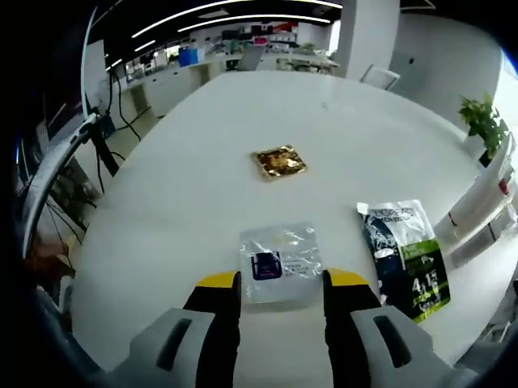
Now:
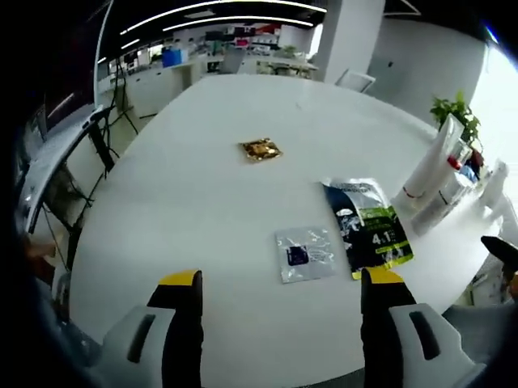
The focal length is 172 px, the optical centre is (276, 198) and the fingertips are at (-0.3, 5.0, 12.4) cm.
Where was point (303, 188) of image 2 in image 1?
[334, 218]
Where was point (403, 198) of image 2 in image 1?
[446, 225]
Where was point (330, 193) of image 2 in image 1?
[367, 225]
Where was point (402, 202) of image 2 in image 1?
[445, 230]
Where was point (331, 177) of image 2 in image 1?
[368, 202]
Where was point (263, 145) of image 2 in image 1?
[283, 156]
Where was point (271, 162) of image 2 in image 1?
[293, 179]
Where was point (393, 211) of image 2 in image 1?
[437, 244]
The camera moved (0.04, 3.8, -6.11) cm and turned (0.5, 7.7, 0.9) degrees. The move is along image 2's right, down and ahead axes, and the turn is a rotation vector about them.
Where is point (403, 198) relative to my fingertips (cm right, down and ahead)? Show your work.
In image 1: (446, 225)
Lens distortion: too large to triangulate
Depth ≈ 23.7 cm
Right of the camera ≈ 21.9 cm
Down from the camera ≈ 0.0 cm
Offset = (right, down, depth) − fingertips = (21.9, 0.0, 23.7) − (-0.3, 5.0, 12.4) = (22.2, -5.0, 11.3) cm
Would closing now pinch that exact spot? no
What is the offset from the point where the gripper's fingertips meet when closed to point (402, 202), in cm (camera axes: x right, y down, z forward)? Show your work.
In image 1: (445, 230)
Lens distortion: too large to triangulate
Depth ≈ 24.2 cm
Right of the camera ≈ 22.1 cm
Down from the camera ≈ 0.7 cm
Offset = (right, down, depth) − fingertips = (22.1, 0.7, 24.2) − (-0.3, 5.0, 12.4) = (22.4, -4.3, 11.8) cm
Would closing now pinch that exact spot? no
